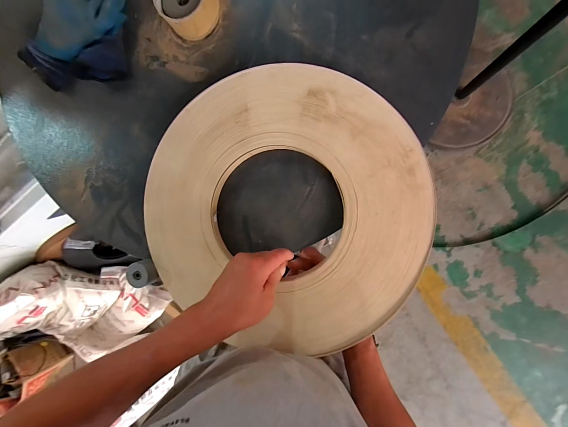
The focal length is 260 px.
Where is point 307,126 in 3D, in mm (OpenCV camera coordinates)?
(33, -122, 370)

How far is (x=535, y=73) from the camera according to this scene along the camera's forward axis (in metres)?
1.102

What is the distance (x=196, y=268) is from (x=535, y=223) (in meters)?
1.378

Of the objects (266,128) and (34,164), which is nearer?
(266,128)

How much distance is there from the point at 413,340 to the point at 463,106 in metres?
1.031

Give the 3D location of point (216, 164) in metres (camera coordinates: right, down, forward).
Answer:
(-0.102, -0.074, 0.399)

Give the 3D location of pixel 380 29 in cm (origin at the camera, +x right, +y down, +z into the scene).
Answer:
(13.4, -25.6, 36.6)

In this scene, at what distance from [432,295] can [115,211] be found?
1.227m

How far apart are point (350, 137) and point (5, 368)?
2075 mm

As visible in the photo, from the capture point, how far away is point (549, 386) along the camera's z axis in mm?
1121

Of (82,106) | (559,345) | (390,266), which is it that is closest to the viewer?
(390,266)

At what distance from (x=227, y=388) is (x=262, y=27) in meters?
0.474

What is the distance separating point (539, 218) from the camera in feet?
3.591

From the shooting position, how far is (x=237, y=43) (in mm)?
401

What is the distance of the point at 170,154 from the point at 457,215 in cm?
119.9

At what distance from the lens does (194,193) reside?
405 millimetres

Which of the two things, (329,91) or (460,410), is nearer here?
(329,91)

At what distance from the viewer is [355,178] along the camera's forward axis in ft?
1.166

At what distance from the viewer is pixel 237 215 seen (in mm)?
408

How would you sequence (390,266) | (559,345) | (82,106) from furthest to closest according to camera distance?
1. (559,345)
2. (82,106)
3. (390,266)

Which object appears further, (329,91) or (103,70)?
(103,70)

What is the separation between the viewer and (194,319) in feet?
0.990

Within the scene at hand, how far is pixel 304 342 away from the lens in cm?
38.5
